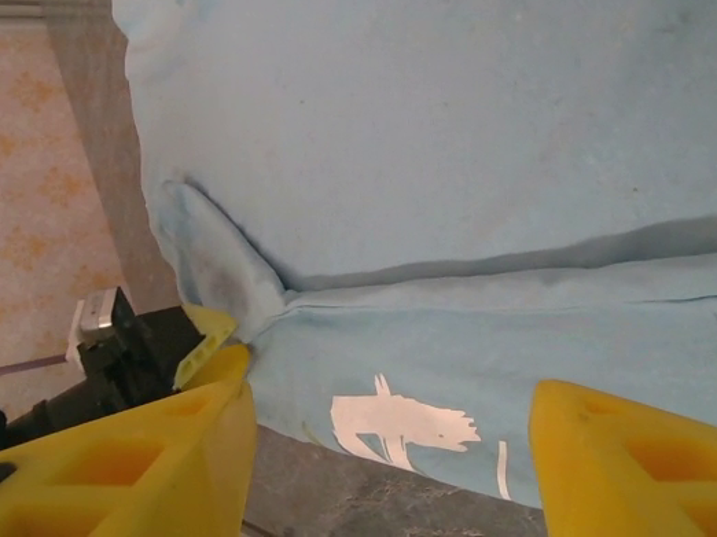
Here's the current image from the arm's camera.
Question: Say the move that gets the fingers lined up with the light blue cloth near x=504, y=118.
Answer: Translate 46 millimetres to the right and 8 millimetres up.

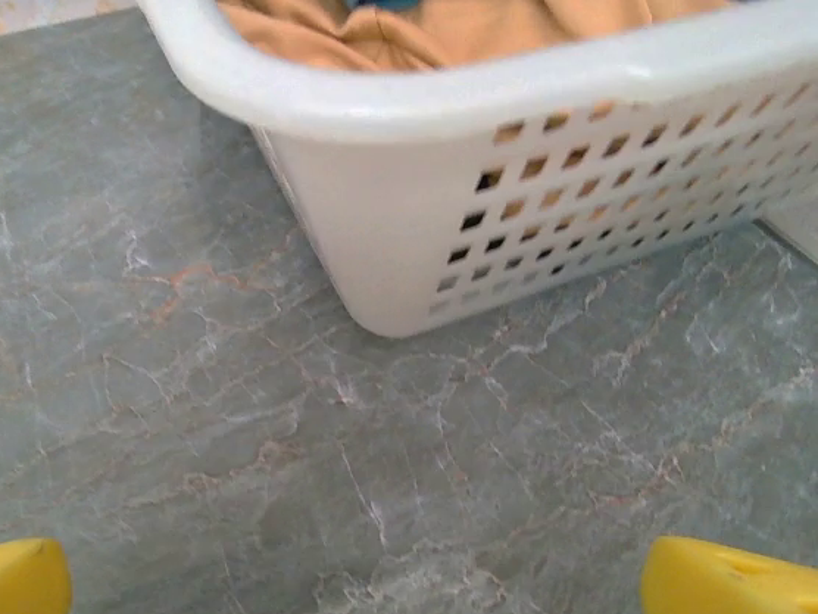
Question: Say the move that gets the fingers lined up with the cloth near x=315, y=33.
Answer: Translate 11 millimetres to the left and 82 millimetres up.

